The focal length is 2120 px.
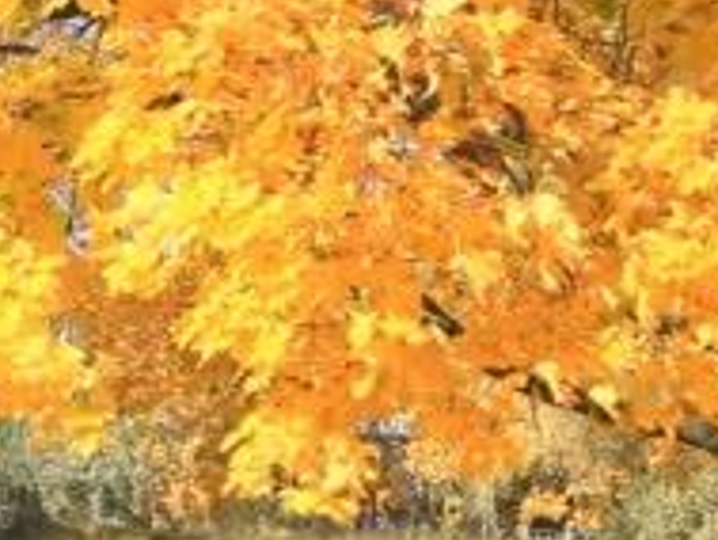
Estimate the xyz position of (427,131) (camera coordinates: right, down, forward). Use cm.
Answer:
(21, -44, 673)

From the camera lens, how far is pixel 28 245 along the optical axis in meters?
7.92

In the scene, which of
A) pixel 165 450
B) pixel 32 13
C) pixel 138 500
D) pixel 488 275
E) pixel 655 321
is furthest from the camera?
pixel 138 500

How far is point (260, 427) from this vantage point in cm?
718

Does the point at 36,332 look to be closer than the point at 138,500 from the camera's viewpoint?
Yes

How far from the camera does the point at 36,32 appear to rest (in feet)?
32.5

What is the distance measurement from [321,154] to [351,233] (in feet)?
0.87

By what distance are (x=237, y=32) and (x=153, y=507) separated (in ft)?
117

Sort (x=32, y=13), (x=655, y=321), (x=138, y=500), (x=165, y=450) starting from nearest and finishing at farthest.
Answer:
(x=655, y=321)
(x=32, y=13)
(x=165, y=450)
(x=138, y=500)

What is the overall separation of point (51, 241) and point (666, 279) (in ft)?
8.10

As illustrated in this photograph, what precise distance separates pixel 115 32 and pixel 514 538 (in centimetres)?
4389

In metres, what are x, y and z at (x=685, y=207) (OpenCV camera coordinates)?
(1.10, -0.21, 7.38)

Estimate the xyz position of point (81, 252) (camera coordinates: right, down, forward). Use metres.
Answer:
(-1.16, -0.07, 8.81)

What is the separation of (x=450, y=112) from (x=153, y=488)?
1386 inches

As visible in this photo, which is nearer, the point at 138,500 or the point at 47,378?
the point at 47,378

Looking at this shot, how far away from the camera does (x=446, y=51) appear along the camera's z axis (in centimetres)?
685

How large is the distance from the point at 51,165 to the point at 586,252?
2.34 m

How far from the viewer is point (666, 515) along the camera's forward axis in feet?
152

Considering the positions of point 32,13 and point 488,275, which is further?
point 32,13

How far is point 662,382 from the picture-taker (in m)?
7.59

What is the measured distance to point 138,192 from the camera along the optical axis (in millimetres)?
6598

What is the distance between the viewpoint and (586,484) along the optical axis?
916 inches

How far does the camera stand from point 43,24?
32.7 feet
